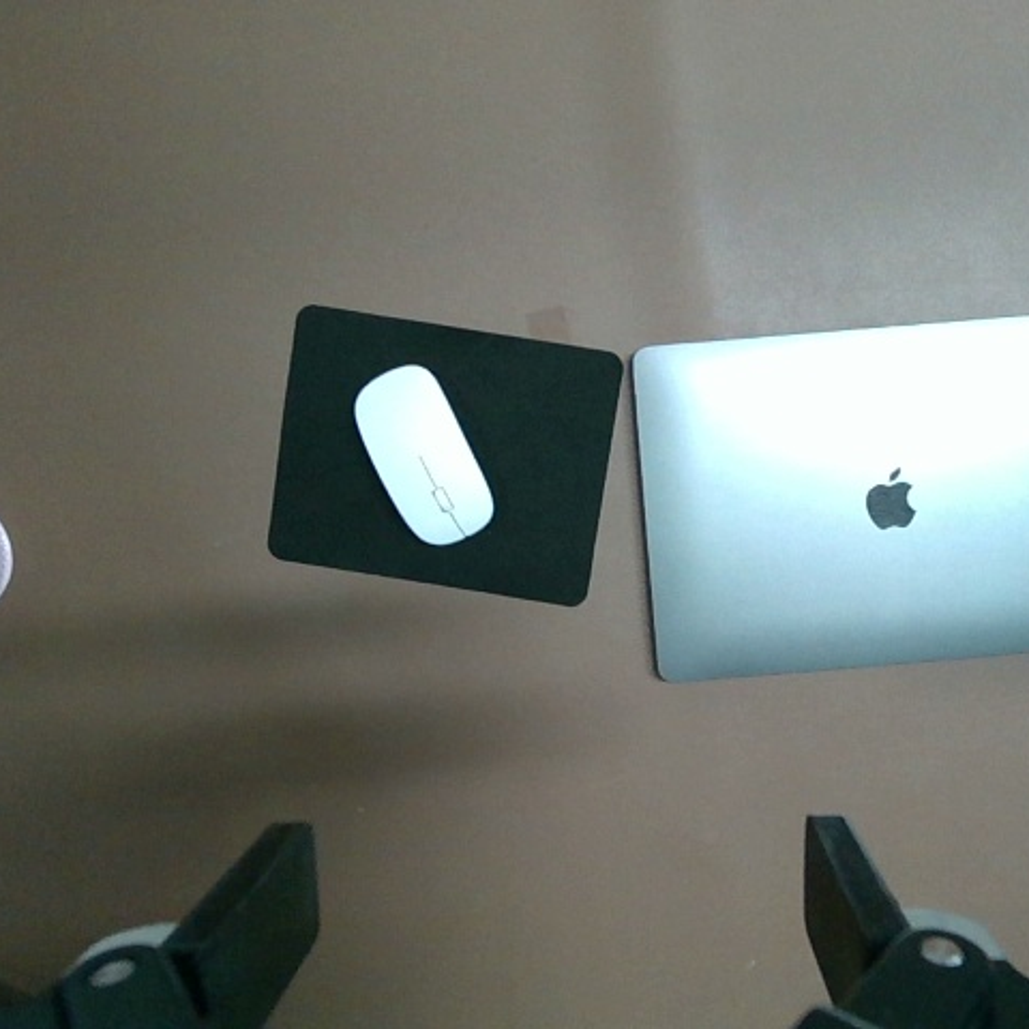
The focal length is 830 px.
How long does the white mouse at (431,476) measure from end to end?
About 110 mm
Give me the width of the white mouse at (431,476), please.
About 56 mm
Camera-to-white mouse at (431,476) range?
About 504 mm
